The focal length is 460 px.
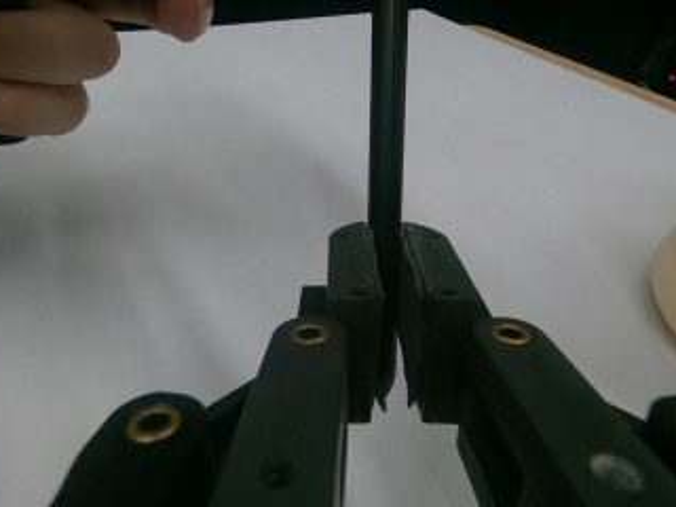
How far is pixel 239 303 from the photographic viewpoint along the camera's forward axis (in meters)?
0.168

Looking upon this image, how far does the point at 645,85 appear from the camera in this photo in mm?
1656

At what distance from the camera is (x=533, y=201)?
23.6 centimetres

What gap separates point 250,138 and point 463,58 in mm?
245

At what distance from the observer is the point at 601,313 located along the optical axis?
17.7cm

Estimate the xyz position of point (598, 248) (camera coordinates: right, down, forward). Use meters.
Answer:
(0.121, -0.002, 0.209)

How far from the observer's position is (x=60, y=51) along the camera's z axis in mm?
131

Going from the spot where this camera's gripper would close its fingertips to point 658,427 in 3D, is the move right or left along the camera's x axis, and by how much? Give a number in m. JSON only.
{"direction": "right", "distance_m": 0.028}

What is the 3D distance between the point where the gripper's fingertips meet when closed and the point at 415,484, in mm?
57

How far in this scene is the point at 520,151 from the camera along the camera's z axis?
0.278 m

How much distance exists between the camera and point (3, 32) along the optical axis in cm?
12.4

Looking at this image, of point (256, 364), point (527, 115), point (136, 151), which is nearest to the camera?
point (256, 364)

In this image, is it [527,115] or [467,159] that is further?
[527,115]

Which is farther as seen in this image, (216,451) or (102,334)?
(102,334)

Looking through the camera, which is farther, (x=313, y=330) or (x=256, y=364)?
(x=256, y=364)

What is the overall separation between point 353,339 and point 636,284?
169mm

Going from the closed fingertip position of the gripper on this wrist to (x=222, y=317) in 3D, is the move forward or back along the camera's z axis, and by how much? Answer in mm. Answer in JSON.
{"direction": "forward", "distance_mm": 50}

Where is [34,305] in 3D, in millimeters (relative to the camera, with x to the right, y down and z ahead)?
(-105, 18, 160)

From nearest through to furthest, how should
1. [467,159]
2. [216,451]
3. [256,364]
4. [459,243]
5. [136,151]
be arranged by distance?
[216,451] → [256,364] → [459,243] → [136,151] → [467,159]

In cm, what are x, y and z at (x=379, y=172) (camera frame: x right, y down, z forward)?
(0.8, -1.5, 8.4)

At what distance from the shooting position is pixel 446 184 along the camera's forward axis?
0.242 metres

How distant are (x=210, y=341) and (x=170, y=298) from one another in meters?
0.026

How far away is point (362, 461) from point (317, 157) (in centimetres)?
17.0

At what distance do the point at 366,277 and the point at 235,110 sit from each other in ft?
0.790

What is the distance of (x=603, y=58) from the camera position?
1.306m

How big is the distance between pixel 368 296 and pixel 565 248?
0.165 metres

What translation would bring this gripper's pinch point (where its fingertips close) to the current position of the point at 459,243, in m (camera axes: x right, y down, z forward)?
(0.043, -0.011, 0.091)
